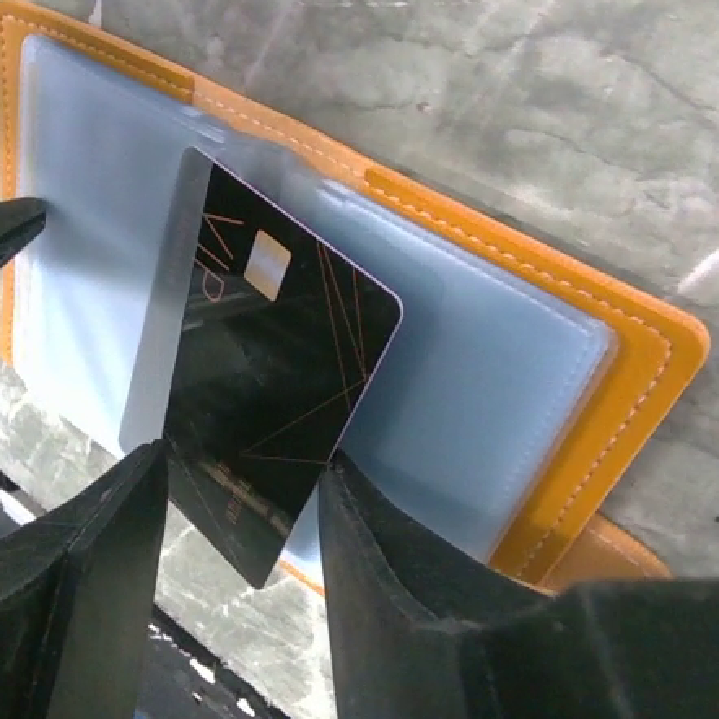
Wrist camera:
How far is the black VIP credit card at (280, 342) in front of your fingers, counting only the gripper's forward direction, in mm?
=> 9 millimetres.
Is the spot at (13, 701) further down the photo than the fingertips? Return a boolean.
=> True.
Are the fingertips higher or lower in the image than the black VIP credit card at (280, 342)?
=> Lower.
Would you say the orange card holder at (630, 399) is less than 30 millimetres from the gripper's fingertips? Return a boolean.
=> False
